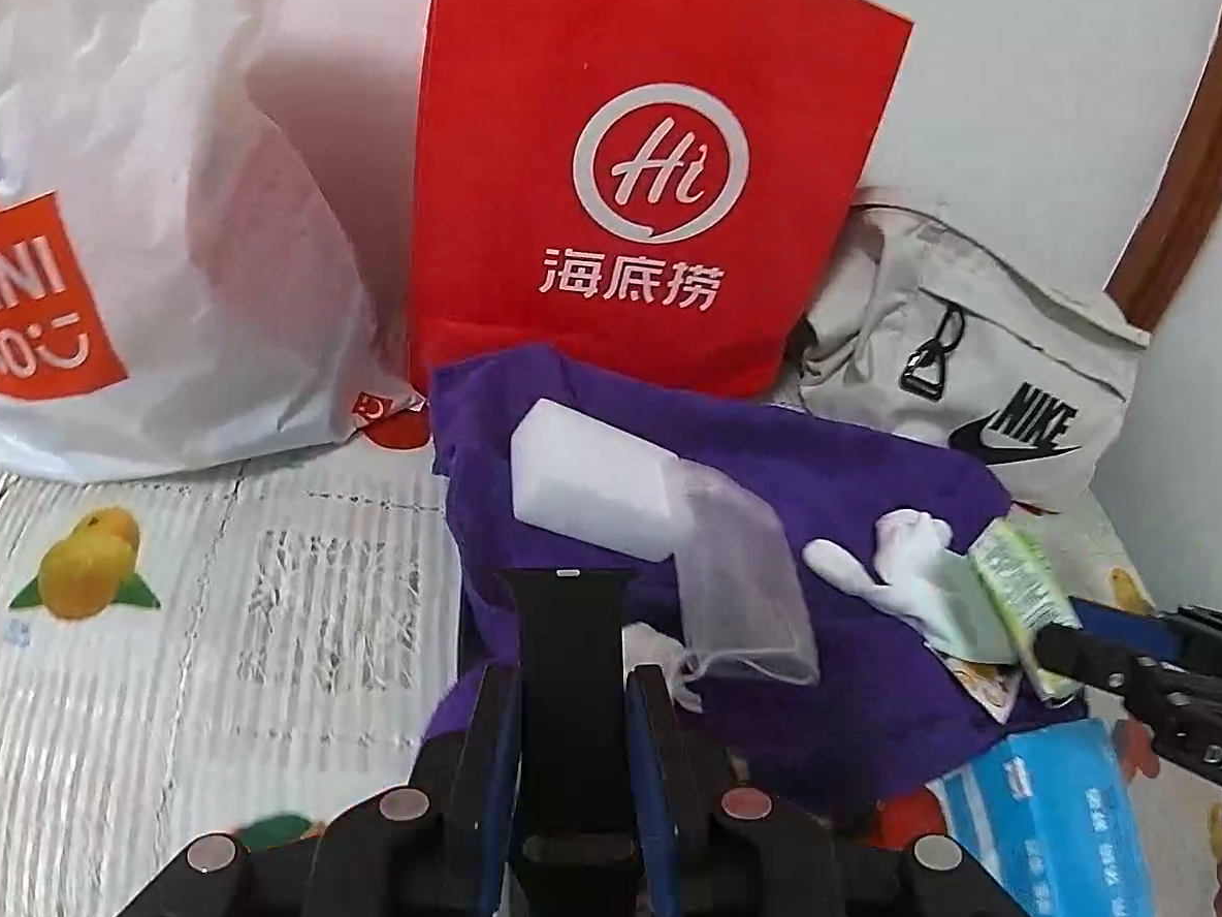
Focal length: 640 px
### Someone directly in front of the camera, looking back at it, wants to face the white bag near 939,343. Should they turn left or right?
left

### If the frame stays fixed, which way must the picture move to put the white bag near 939,343 in the centre, right or left?
left

